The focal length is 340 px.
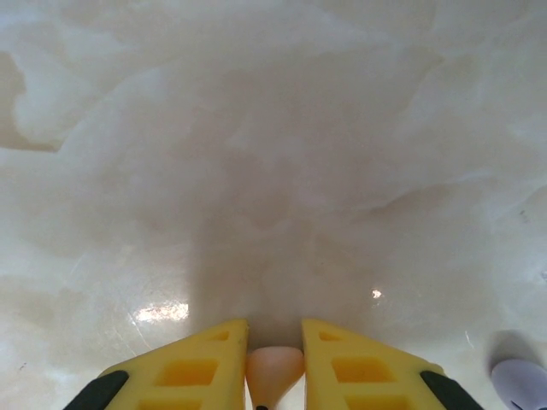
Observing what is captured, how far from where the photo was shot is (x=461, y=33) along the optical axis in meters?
0.07

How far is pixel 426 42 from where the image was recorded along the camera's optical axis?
75 mm

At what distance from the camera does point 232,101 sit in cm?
7.9

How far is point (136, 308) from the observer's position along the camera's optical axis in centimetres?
9.3

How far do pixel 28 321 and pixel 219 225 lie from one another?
2.48 inches

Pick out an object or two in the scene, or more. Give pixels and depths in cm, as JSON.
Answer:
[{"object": "pale pink earbud", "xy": [274, 369], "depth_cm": 8.7}]

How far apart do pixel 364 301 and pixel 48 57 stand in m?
0.10

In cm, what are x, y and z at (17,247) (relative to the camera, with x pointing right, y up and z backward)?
(-6.9, -1.0, -8.9)

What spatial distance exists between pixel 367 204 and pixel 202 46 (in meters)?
0.05

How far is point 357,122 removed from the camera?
8.0 centimetres

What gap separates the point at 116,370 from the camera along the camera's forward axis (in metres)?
0.06

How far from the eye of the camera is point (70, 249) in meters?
0.09

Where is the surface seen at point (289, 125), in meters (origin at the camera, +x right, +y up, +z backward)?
(0.004, 0.020, -0.080)

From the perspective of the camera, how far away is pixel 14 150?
8.3cm
